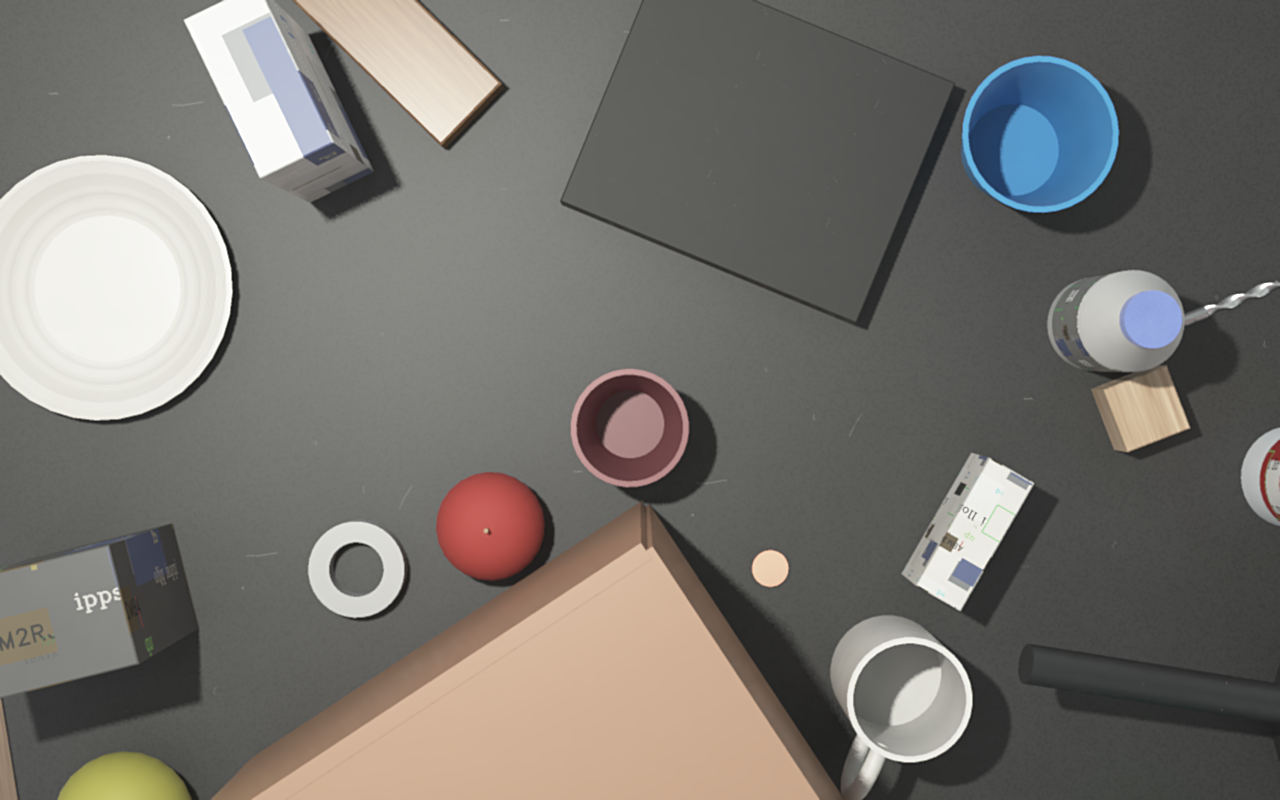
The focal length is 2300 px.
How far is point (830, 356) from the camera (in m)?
1.352
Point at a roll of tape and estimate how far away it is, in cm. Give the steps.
Location: (328, 580)
Edge pixels: (309, 568), (406, 568)
Span in pixels = 406 − 309 = 97 px
Actual span ≈ 5.6 cm
Depth = focal length × actual span ÷ span in pixels = 2300 × 5.6 ÷ 97 = 132.8 cm
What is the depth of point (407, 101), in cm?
132.4
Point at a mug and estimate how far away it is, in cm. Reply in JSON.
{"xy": [896, 697], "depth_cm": 135.1}
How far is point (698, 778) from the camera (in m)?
1.043
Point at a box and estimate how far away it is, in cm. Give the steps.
Location: (759, 147)
Edge pixels: (609, 82), (904, 204)
Span in pixels = √((904 − 609)² + (204 − 82)²) = 319 px
Actual span ≈ 18.3 cm
Depth = focal length × actual span ÷ span in pixels = 2300 × 18.3 ÷ 319 = 131.9 cm
